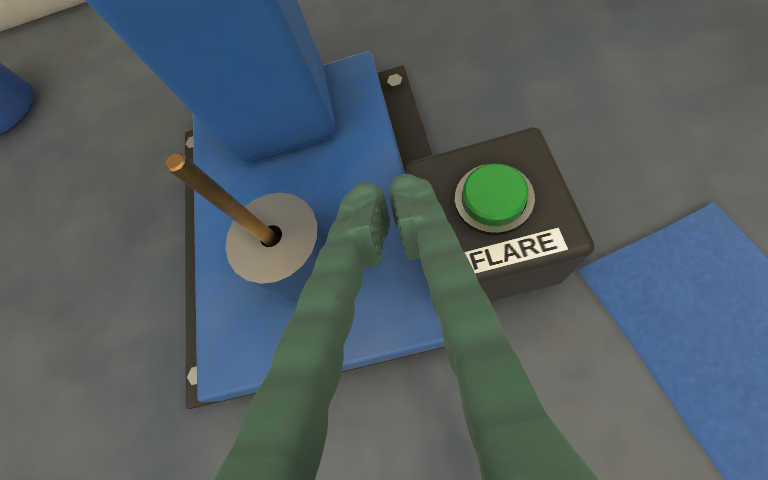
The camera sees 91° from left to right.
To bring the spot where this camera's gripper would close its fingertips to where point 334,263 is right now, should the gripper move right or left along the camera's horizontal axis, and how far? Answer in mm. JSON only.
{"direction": "left", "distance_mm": 18}

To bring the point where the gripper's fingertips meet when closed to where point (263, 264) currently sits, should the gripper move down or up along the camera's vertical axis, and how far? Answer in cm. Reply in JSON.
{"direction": "down", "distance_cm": 2.8}

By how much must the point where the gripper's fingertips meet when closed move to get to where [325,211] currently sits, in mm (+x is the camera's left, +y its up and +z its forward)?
(43, 4, 90)

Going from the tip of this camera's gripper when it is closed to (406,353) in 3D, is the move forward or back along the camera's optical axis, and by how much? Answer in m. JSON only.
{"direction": "forward", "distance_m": 0.055}

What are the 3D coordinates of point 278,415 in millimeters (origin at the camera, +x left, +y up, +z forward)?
(20, -34, 72)

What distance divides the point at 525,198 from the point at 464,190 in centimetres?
3.0

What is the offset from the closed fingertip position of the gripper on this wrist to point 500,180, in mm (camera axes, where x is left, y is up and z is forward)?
(-56, 14, 18)

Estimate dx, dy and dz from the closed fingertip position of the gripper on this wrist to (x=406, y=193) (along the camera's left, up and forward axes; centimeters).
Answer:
(-0.7, 0.4, -1.8)

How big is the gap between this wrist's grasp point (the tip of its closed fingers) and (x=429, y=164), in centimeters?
5.6

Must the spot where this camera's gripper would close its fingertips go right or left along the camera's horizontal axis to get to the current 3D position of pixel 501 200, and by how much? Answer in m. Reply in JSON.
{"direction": "right", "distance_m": 0.055}

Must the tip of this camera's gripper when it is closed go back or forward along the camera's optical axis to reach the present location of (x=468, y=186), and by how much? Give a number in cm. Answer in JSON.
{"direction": "forward", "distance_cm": 1.9}

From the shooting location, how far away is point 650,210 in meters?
0.253

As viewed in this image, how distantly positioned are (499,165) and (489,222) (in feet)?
0.100

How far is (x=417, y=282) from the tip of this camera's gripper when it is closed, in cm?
7.5

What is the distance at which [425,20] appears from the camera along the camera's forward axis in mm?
352

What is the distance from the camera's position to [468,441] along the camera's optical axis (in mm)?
224

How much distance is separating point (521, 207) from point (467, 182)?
29mm

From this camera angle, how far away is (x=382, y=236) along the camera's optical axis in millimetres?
156

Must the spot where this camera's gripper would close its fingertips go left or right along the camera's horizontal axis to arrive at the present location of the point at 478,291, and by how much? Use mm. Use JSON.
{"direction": "right", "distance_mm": 21}

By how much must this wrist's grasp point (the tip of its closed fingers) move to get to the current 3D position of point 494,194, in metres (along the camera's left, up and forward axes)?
(-0.053, 0.007, 0.015)
